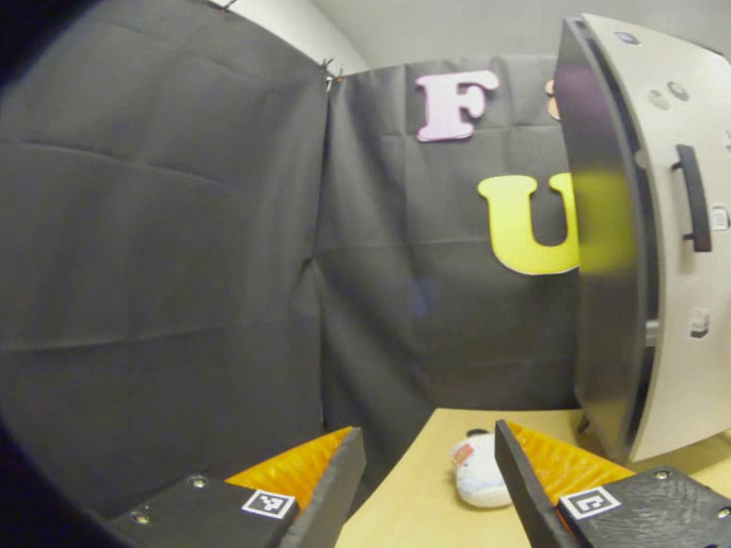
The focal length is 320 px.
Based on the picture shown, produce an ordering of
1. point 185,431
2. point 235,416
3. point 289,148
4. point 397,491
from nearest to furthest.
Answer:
1. point 397,491
2. point 185,431
3. point 235,416
4. point 289,148

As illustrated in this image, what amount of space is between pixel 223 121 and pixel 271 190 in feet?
1.019

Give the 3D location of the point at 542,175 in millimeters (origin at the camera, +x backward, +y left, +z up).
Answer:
(-750, -484, 318)

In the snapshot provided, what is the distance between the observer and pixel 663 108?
226mm

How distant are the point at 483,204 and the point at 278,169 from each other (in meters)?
0.683

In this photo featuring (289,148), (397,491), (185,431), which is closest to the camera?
(397,491)

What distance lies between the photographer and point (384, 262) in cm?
93.3

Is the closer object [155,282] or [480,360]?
[155,282]

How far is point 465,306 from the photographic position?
83.2 cm

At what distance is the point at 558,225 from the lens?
0.725m

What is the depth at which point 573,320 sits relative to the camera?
0.704 meters

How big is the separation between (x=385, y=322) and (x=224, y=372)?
50.2cm

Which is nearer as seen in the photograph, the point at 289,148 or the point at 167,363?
the point at 167,363

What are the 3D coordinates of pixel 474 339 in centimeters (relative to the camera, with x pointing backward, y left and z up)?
(-82.2, -29.6, -20.9)

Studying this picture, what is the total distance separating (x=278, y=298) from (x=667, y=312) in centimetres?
97.8

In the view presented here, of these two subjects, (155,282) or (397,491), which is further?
(155,282)

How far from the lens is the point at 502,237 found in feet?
2.560

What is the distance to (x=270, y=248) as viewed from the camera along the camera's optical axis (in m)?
0.980

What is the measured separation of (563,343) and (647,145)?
2.130 feet

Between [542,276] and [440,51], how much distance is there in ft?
8.465

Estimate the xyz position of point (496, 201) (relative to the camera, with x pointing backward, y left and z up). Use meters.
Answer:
(-0.790, -0.351, 0.227)

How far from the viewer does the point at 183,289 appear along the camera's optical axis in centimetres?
72.1

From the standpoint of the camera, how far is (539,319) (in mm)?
746
